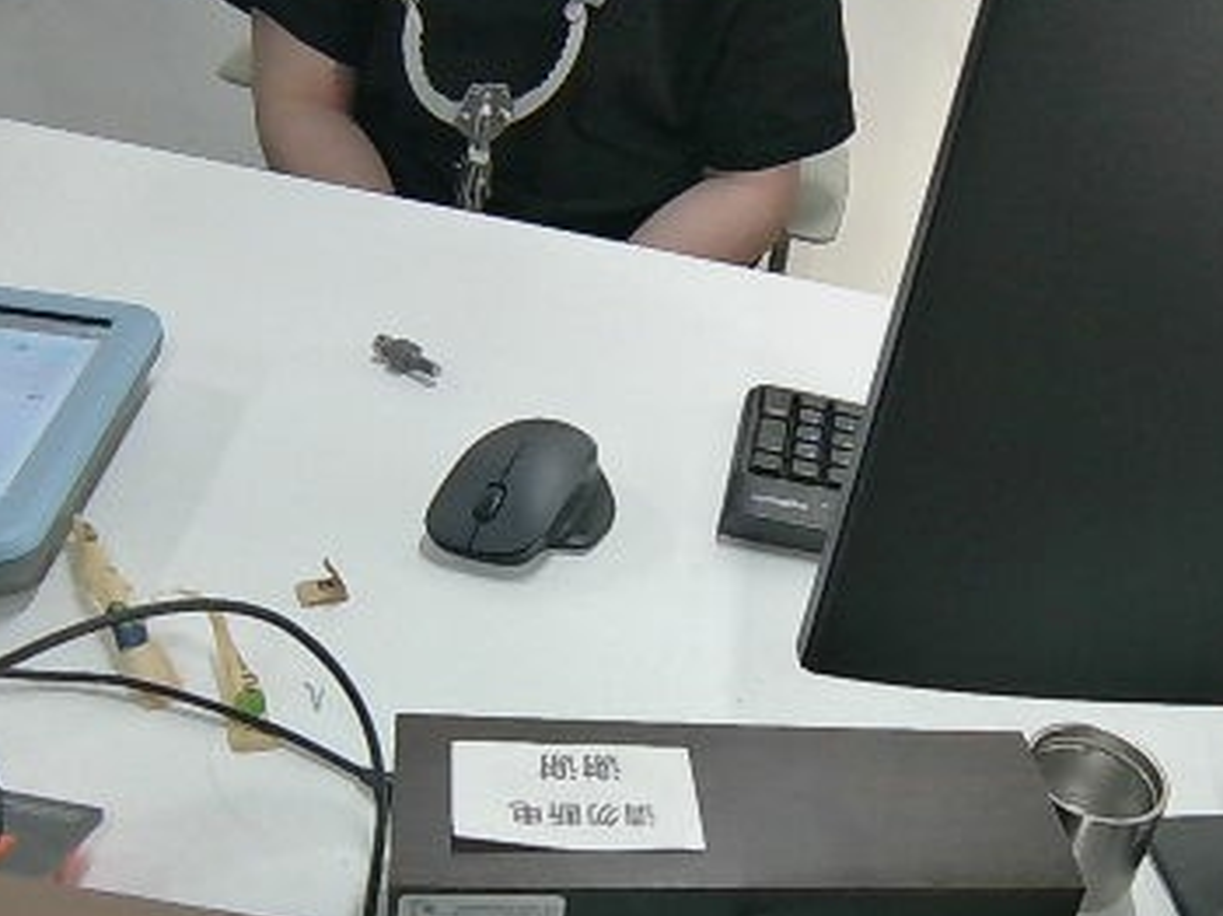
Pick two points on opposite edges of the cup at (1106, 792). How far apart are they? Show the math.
True size ~ 6.4 cm
Edge pixels: (1085, 723), (1133, 877)
Size in pixels = sqrt((1133 - 1085)**2 + (877 - 723)**2) = 161 px
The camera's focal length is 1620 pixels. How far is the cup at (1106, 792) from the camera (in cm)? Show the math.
Distance = focal length * true size / size in pixels = 1620 * 6.4 / 161 = 64.4 cm
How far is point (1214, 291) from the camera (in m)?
0.418
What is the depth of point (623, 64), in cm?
134.7
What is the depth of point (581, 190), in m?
1.412
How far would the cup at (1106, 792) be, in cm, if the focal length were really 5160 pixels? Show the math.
Distance = focal length * true size / size in pixels = 5160 * 6.4 / 161 = 205.1 cm
